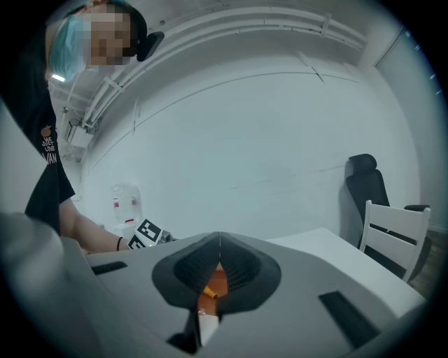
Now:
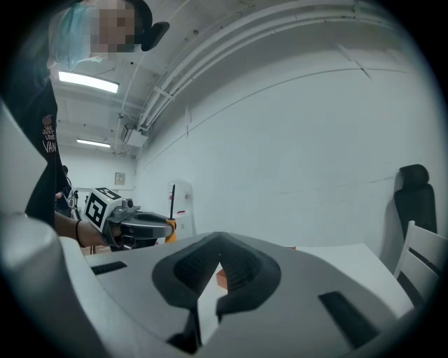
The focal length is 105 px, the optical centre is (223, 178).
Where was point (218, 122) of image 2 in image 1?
[167, 116]
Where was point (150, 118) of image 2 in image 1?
[96, 113]
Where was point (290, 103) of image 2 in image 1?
[241, 99]
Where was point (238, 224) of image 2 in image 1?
[192, 225]
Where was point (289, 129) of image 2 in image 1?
[238, 124]
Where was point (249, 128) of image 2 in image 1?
[198, 122]
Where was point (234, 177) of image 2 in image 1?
[182, 175]
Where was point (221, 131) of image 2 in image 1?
[169, 126]
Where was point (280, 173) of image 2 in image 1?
[230, 167]
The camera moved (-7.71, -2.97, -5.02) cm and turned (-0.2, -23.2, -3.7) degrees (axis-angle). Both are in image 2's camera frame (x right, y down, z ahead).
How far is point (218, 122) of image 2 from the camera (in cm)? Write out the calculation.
Match in image 1: (167, 116)
Lens distortion: too large to triangulate
Depth by eye ~ 121.0 cm
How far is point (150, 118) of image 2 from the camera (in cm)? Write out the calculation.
Match in image 1: (96, 113)
Lens distortion: too large to triangulate
Depth by eye ~ 181.2 cm
